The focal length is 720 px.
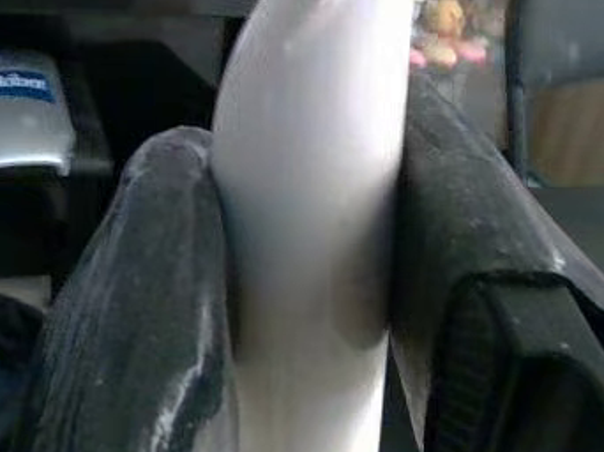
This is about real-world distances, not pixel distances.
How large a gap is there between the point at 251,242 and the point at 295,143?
13 mm

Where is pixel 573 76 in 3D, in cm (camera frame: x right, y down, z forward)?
(34.3, -19.3, 94.0)

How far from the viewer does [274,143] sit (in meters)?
0.070

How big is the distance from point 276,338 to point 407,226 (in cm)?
2.0

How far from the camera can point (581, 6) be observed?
0.933 meters

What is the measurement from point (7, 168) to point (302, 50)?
72.9cm

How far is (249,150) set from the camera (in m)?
0.072

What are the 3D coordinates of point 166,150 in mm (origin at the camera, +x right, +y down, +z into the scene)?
(-15, -9, 79)

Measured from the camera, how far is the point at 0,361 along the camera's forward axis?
2.595 ft

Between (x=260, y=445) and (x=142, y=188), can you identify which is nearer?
(x=142, y=188)

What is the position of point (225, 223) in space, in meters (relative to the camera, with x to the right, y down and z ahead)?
(-0.009, 0.000, 0.078)

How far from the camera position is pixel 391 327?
88 millimetres

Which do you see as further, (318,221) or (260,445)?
(260,445)

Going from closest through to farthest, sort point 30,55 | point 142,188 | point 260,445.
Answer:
point 142,188, point 260,445, point 30,55

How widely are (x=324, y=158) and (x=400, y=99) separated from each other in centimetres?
1.0

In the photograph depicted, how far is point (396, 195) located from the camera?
7.9 centimetres

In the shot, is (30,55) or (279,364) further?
(30,55)

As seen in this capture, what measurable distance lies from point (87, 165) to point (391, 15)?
0.773m

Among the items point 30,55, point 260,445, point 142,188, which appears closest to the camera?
point 142,188

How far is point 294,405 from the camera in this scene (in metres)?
0.091

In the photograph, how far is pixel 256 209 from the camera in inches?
2.94

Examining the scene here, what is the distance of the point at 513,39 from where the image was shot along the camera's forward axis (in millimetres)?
904

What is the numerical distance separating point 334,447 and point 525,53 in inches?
34.73
